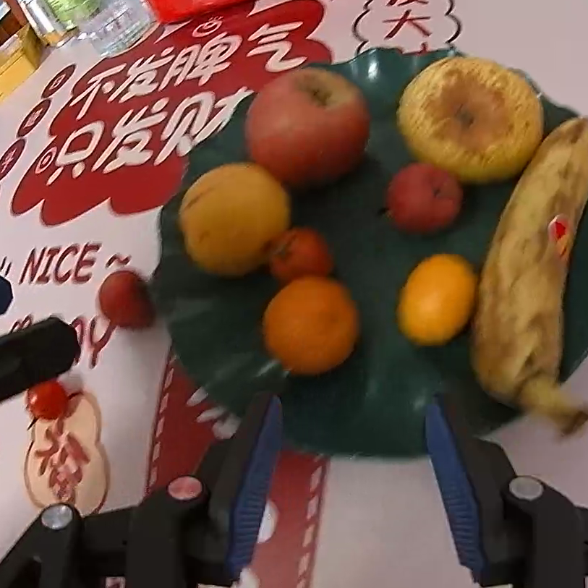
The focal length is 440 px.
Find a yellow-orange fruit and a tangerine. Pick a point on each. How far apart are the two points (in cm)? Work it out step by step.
Yellow-orange fruit: at (236, 218), depth ≈ 19.0 cm
Tangerine: at (311, 326), depth ≈ 17.1 cm
Offset in the image plane ≈ 5.8 cm
Depth offset = 19.0 - 17.1 = 1.9 cm
Distance = √(offset in the image plane² + depth offset²) = √(5.8² + 1.9²) = 6.1 cm
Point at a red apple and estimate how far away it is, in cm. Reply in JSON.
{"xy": [309, 128], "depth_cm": 19.8}
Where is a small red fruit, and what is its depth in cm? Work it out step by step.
Location: (424, 198)
Opposite edges: (389, 183), (456, 218)
Span in pixels = √((456 - 389)² + (218 - 183)²) = 76 px
Actual span ≈ 3.4 cm
Depth = focal length × actual span / span in pixels = 440 × 3.4 / 76 = 19.7 cm
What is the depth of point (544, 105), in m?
0.212
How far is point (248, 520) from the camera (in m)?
0.075
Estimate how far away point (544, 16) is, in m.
0.289
